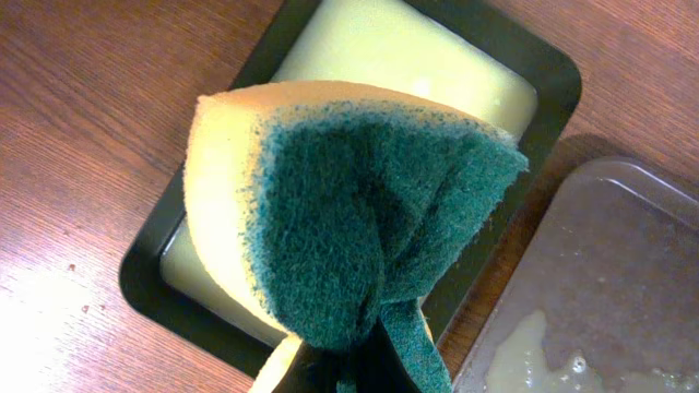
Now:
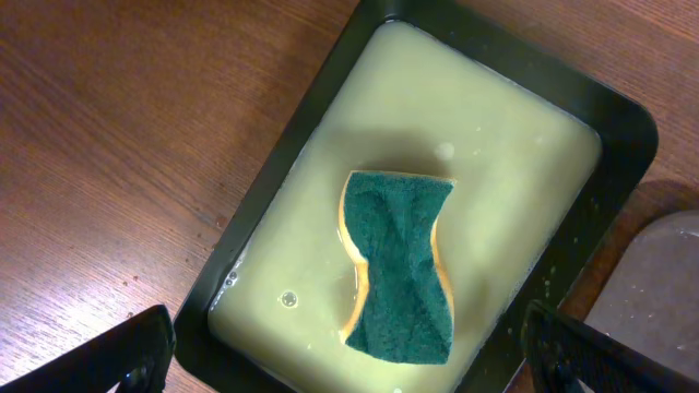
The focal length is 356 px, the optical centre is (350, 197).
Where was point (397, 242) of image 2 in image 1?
hidden
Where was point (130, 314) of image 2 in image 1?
[72, 267]
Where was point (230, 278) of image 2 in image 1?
[185, 224]
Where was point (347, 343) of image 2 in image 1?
hidden
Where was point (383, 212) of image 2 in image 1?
hidden
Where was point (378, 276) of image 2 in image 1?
hidden
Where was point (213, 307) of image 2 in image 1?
[165, 253]
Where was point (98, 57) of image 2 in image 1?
out of view
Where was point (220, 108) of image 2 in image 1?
[175, 52]
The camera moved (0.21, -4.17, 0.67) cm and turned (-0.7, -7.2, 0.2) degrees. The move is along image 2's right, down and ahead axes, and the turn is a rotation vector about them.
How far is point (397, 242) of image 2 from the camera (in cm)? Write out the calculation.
Match in image 1: hidden, so can't triangulate
Depth ≈ 21.5 cm
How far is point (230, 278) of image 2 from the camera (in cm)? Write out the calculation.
Match in image 1: (185, 224)
Lens distortion: small
Corrected for the turn = (185, 224) rotated by (0.7, 7.2, -0.2) degrees = (237, 219)
Parallax in y = 219 − 278 = -59 px
Pixels from centre = 219 − 197 = 22 px
Depth = (focal length × move down − pixels from centre × move ahead) ÷ parallax = (356 × (-4.17) − 22 × 0.67) ÷ (-59) = (-1484.52 − 14.74) ÷ (-59) = -1499.26 ÷ (-59) = 25.4 cm
